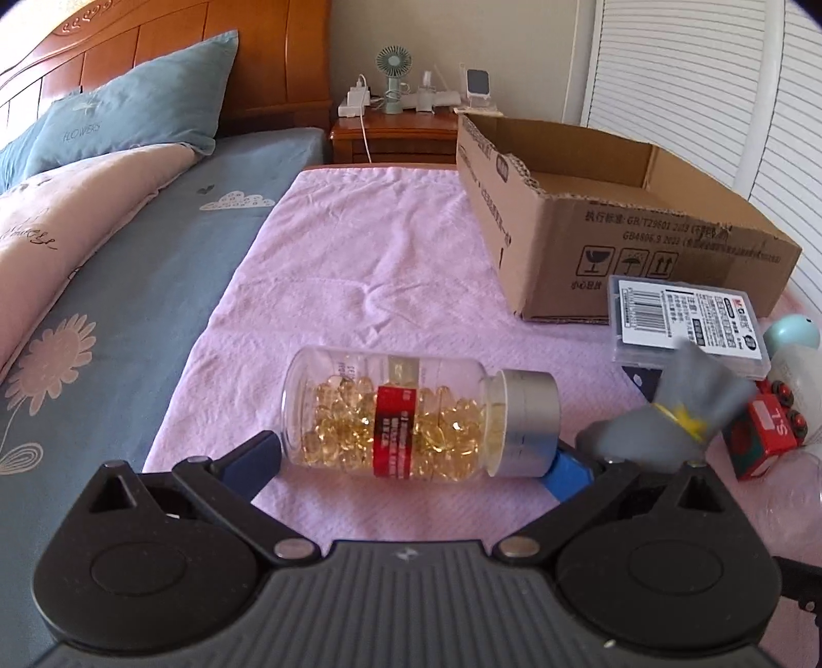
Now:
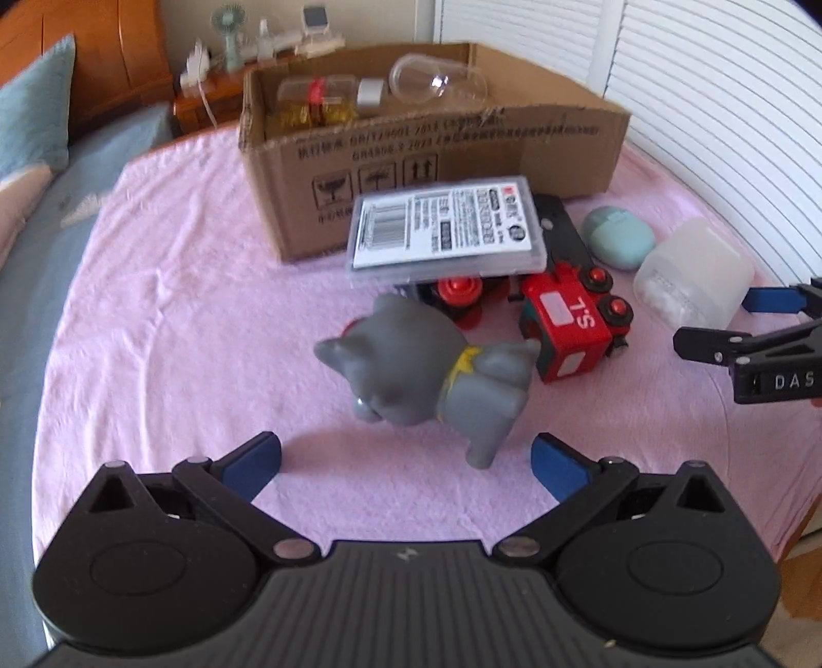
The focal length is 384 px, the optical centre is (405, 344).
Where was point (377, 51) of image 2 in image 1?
[577, 130]
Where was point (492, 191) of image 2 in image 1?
[726, 300]
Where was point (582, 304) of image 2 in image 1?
[778, 415]
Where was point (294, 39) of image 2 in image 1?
[454, 98]
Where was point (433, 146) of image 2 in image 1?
[679, 246]
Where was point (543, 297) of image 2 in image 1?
[754, 403]
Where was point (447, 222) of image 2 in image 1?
[698, 320]
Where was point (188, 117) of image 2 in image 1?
[343, 147]
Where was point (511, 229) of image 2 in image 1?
[746, 338]
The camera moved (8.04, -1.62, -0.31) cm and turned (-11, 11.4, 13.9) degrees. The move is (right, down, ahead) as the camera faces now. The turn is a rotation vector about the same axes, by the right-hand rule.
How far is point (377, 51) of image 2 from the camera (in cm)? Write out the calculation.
In image 1: (577, 130)
Lens distortion: too large to triangulate
Estimated depth ≈ 30.9 cm
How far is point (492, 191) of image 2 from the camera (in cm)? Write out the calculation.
In image 1: (726, 300)
Lens distortion: too large to triangulate
Estimated depth ≈ 16.6 cm
